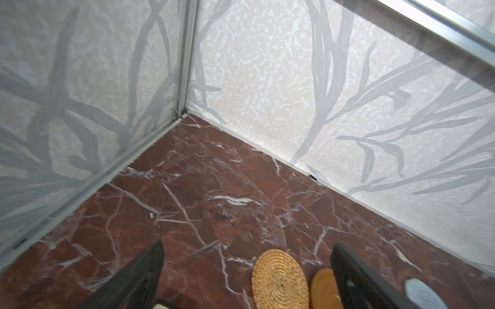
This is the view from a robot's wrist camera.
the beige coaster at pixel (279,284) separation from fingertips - 10.4 inches
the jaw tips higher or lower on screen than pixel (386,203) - lower
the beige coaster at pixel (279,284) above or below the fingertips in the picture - below
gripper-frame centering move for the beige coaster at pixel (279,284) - 2.3 inches to the right, then 9.2 inches down
